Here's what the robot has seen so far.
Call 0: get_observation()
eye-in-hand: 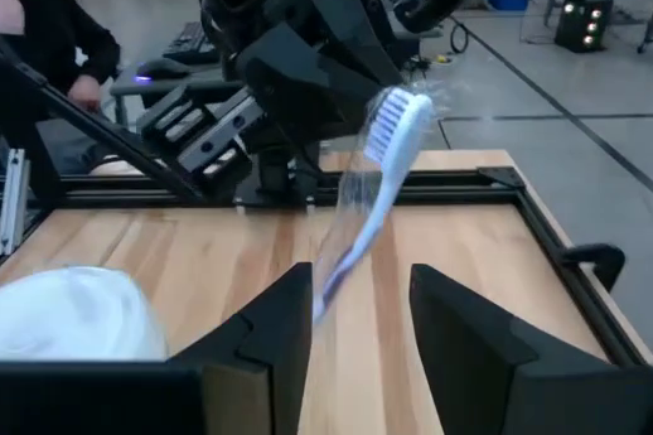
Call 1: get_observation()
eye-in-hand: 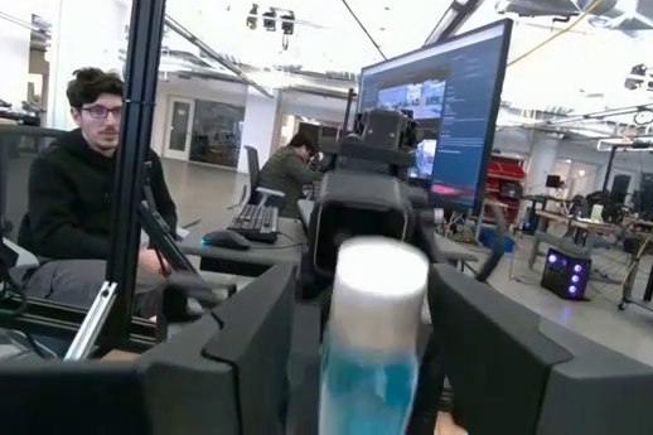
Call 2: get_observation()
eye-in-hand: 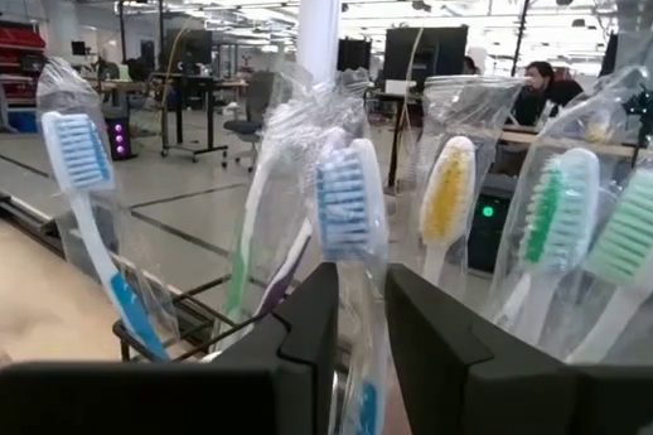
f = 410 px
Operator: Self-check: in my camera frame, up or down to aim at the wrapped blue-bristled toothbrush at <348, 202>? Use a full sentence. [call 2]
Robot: In the camera picture, the jaws need to travel toward the wrapped blue-bristled toothbrush at <348, 202> by going up.
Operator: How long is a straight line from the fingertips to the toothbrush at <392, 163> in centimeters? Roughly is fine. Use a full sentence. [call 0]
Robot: Measured at the fingertips, my distance to the toothbrush at <392, 163> is 5 centimetres.
